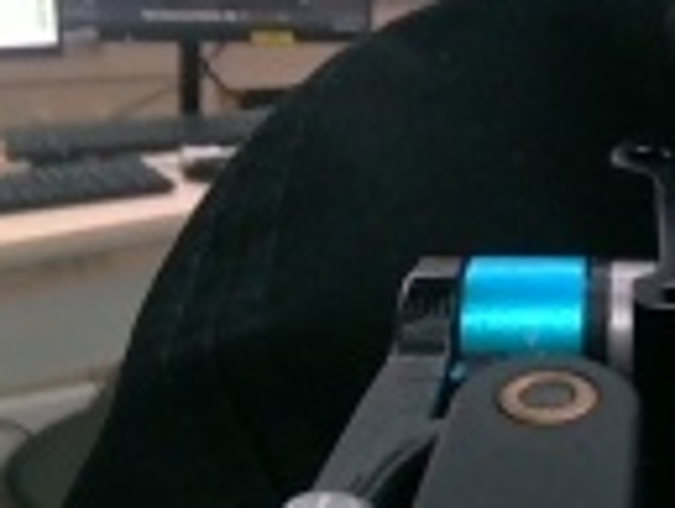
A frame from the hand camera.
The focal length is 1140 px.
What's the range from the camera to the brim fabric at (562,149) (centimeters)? 13.0
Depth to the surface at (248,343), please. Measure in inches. 5.2
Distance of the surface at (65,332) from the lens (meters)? 1.904
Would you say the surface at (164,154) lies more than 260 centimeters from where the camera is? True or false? false
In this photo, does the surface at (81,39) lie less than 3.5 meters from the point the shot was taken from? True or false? true
